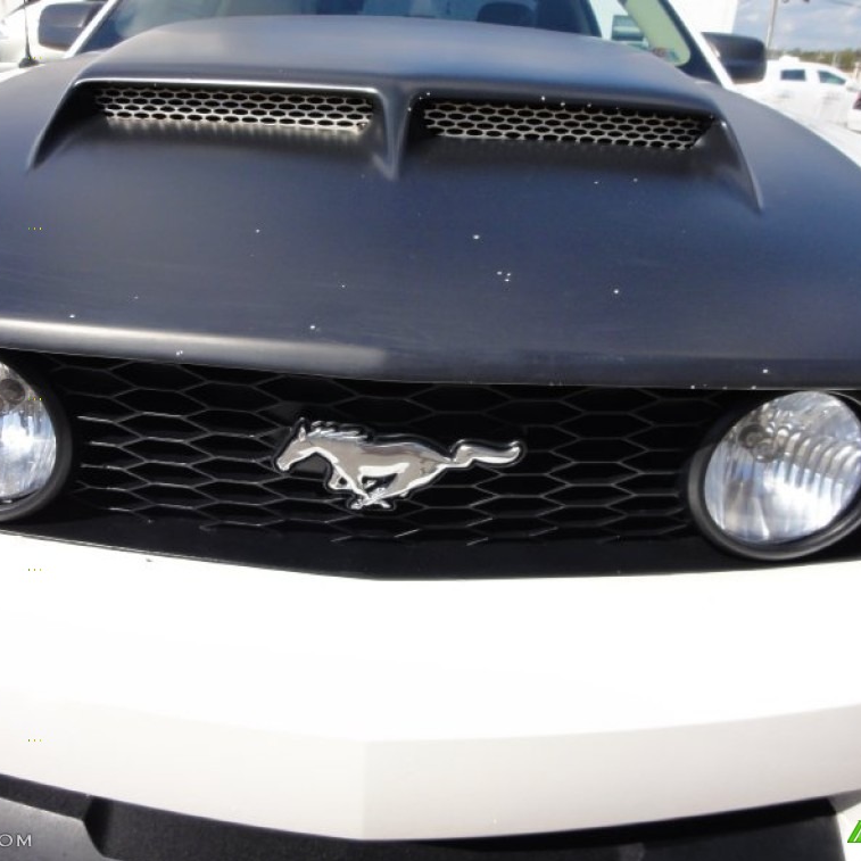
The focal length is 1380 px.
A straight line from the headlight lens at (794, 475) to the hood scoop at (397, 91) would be 1.8 ft long.
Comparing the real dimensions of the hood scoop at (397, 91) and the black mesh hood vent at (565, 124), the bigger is the hood scoop.
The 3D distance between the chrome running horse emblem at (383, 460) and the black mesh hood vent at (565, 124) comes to 1.5 ft.
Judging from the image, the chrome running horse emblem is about 0.7 ft long.
